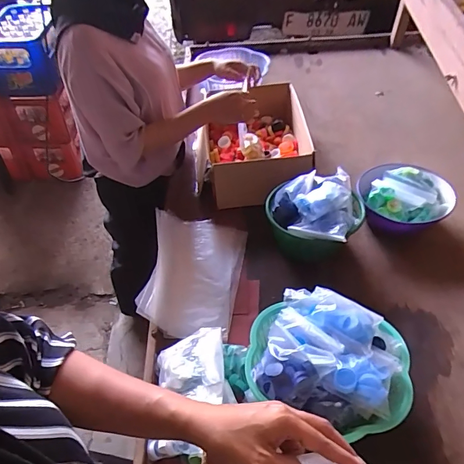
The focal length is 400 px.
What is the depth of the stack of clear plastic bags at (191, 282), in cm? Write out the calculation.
Opposite edges: (203, 220), (179, 339)
Physical size ≈ 26.3 cm
Size in the image = sqrt((203 - 179)^2 + (339 - 220)^2) = 121 px
Depth = focal length * physical size / size in the image = 400 * 26.3 / 121 = 86.9 cm
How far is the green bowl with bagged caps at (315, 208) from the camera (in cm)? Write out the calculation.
Opposite edges: (273, 234), (357, 196)
Physical size ≈ 20.5 cm
Size in the image = sqrt((357 - 273)^2 + (234 - 196)^2) = 92 px
Depth = focal length * physical size / size in the image = 400 * 20.5 / 92 = 89.1 cm
